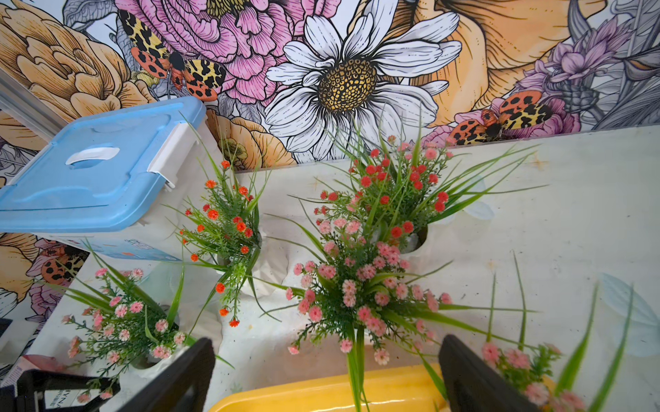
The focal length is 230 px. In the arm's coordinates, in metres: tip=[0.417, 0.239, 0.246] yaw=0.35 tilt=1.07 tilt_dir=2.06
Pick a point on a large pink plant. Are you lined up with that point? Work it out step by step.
Large pink plant: pixel (239, 33)
Going straight down, the gripper lands at: (358, 364)
Error right in the picture ≈ -0.133 m
Error up in the picture ≈ 0.384 m
Picture right, in the arm's axes = (cos(yaw), sin(yaw)) = (cos(0.35), sin(0.35)) = (0.939, 0.343)
Picture up, in the arm's axes = (-sin(yaw), cos(yaw)) = (-0.343, 0.939)
Move = error right · picture right + error up · picture up = -0.133 · (0.939, 0.343) + 0.384 · (-0.343, 0.939) = (-0.257, 0.315) m
Target = tip + move = (0.417, 0.239) + (-0.257, 0.315) = (0.160, 0.554) m
Length of the move = √((-0.257)² + 0.315²) = 0.407 m
Lined up (within 0.02 m)? 0.407 ≥ 0.02, so no
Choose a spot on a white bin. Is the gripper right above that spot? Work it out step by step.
White bin: pixel (95, 191)
Going straight down, the gripper lands at: (358, 364)
Error right in the picture ≈ -0.337 m
Error up in the picture ≈ 0.186 m
Picture right, in the arm's axes = (cos(yaw), sin(yaw)) = (cos(0.35), sin(0.35)) = (0.939, 0.343)
Picture up, in the arm's axes = (-sin(yaw), cos(yaw)) = (-0.343, 0.939)
Move = error right · picture right + error up · picture up = -0.337 · (0.939, 0.343) + 0.186 · (-0.343, 0.939) = (-0.380, 0.059) m
Target = tip + move = (0.417, 0.239) + (-0.380, 0.059) = (0.037, 0.298) m
Length of the move = √((-0.380)² + 0.059²) = 0.385 m
Lined up (within 0.02 m)? 0.385 ≥ 0.02, so no
